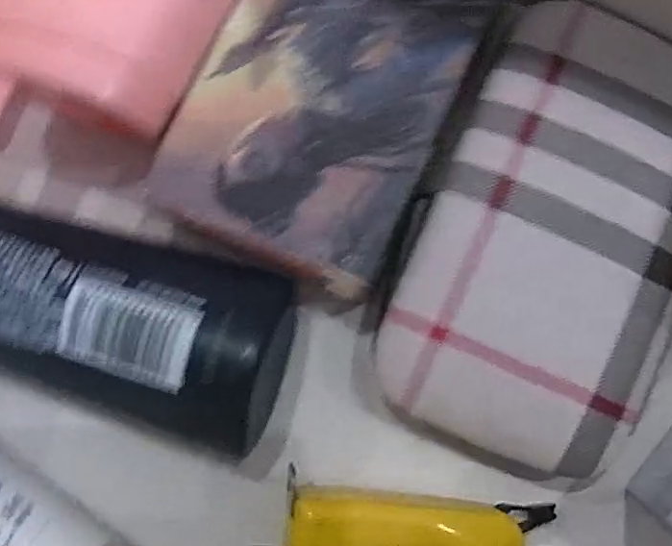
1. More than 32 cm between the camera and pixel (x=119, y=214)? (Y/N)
N.
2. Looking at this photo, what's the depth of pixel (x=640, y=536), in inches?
Around 6 in.
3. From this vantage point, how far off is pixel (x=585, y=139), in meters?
Maybe 0.15 m.
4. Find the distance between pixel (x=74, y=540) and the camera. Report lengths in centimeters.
I'd estimate 16 cm.
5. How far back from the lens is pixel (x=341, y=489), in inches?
Roughly 6 in.
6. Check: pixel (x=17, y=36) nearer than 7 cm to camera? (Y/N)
N.
